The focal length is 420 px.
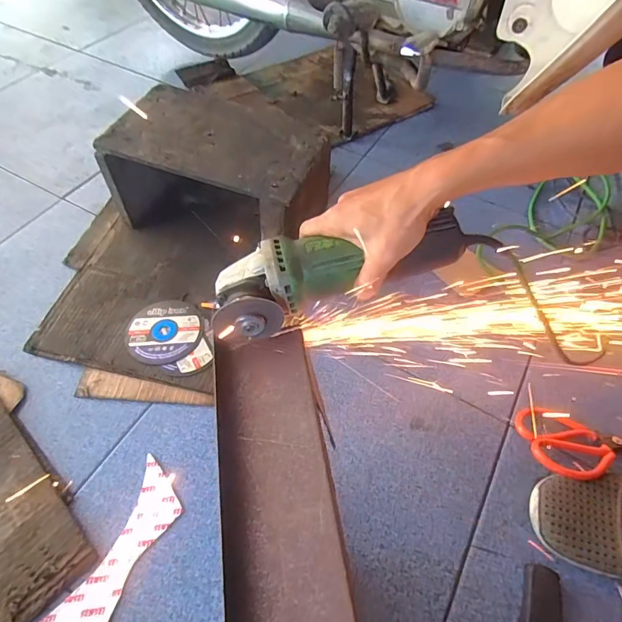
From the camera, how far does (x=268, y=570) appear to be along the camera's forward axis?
0.302 meters

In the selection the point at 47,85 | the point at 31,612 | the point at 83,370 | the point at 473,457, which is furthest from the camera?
the point at 47,85

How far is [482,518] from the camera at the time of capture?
1.540ft

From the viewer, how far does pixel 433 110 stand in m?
0.939

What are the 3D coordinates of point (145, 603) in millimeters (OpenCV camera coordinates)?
(-163, 289, 416)

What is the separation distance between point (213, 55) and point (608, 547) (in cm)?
117.6

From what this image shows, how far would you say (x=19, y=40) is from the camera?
1.126 metres

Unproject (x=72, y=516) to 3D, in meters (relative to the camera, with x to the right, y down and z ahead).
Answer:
(-0.255, 0.220, 0.452)

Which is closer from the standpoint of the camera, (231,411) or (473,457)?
(231,411)

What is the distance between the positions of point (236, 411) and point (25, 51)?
4.039ft

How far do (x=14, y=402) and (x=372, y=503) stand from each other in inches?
17.94

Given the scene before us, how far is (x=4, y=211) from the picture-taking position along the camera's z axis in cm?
73.6

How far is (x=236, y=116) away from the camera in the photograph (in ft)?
2.037

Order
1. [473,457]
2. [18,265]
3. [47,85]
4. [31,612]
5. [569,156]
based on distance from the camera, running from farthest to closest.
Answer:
[47,85], [18,265], [473,457], [31,612], [569,156]

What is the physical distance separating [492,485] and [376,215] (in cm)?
34.7

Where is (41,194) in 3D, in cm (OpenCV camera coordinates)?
(-48.8, -21.1, 76.3)

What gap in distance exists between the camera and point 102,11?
1277 mm

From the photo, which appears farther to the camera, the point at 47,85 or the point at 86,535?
the point at 47,85

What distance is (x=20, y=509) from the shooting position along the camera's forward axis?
454 mm

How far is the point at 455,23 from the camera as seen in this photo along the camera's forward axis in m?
0.570

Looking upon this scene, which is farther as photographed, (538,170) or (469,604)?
(469,604)

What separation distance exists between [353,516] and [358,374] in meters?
0.174

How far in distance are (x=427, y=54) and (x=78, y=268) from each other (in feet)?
1.934
